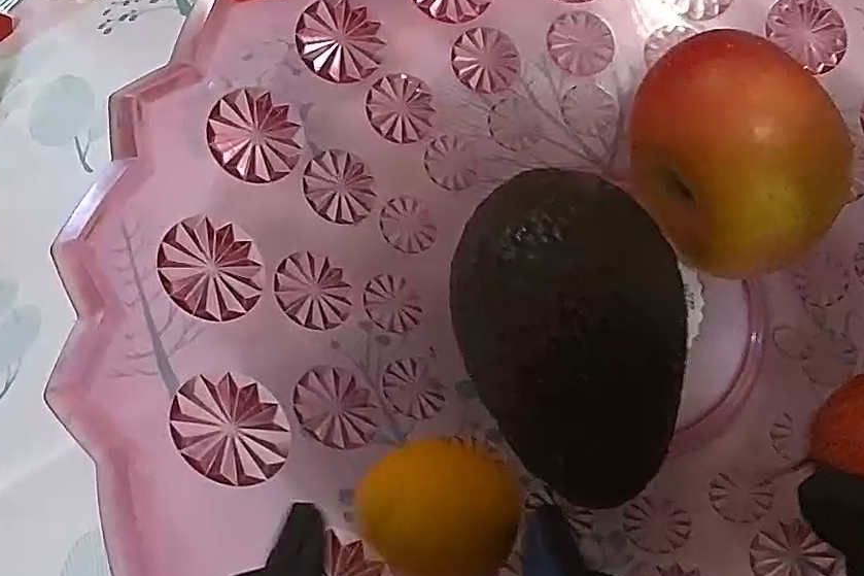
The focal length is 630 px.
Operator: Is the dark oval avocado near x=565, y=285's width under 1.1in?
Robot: Nope
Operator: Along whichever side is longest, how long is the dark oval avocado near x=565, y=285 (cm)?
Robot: Approximately 7.7cm
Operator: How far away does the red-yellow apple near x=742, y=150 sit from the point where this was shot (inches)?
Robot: Approximately 5.2in
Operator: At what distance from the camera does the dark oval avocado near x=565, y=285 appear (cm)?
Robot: Approximately 13.1cm
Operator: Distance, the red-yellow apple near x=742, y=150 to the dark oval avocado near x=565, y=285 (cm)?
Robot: Approximately 5.9cm
